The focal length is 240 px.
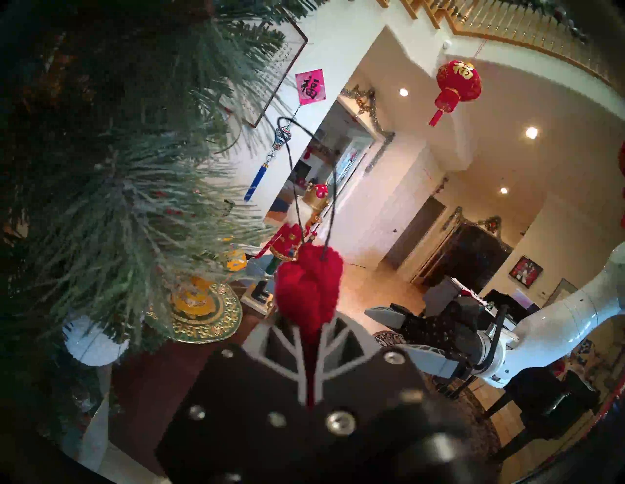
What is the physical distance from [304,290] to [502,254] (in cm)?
544.2

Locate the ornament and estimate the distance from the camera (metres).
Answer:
(308,284), 0.099 metres

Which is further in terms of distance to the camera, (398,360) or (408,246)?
(408,246)

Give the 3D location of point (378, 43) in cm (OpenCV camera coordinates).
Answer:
(62.0, -185.0, 192.9)

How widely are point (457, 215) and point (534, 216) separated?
1477mm

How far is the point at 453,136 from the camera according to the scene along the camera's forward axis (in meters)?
2.803

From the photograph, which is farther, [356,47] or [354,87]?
[354,87]

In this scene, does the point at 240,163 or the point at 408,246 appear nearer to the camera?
the point at 240,163

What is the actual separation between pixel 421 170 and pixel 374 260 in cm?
179.6

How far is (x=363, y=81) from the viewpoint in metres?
3.024

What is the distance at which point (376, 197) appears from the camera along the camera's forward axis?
377.8 centimetres

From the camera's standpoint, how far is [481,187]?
4.407 m

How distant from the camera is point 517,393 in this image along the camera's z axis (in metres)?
1.156

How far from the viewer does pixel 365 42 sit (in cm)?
158.0

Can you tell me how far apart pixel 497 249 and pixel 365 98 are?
370.7 cm

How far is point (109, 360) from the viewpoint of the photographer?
194 millimetres

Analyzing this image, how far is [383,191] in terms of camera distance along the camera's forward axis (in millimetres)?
3710

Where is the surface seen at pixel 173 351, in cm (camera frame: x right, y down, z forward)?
(-25.0, 19.6, 39.7)
